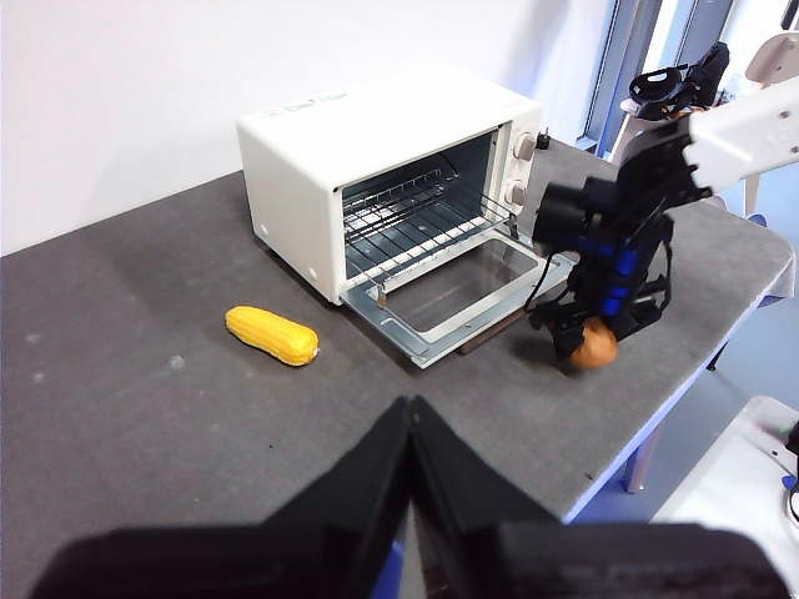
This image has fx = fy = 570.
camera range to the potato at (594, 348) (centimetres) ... 62
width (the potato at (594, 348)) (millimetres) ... 41
